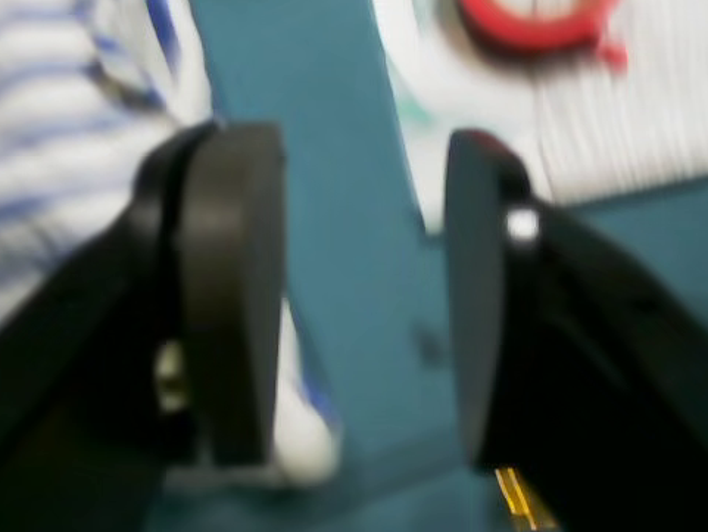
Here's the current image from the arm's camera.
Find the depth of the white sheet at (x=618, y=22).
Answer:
Roughly 21.6 cm.
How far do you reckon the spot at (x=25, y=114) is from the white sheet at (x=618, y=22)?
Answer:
Roughly 16.2 cm.
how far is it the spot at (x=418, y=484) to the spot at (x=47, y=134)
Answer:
Roughly 13.7 cm.
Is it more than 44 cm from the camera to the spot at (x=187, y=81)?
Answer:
No.
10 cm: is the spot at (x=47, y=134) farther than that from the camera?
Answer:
Yes.
